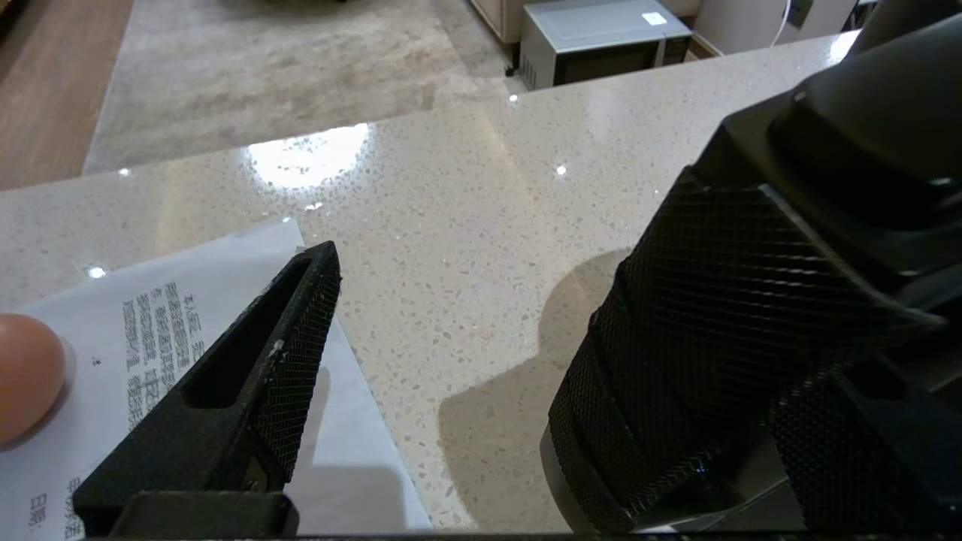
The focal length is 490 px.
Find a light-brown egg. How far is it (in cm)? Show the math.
Pixel: (31, 350)
Edges: (32, 318), (32, 426)
Span in the image = 426 − 318 = 108 px
Actual span ≈ 4.8 cm
Distance from the camera = focal length × actual span / span in the image = 490 × 4.8 / 108 = 21.8 cm
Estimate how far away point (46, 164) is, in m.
1.725
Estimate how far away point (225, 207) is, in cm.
30.8
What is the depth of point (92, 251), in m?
0.286
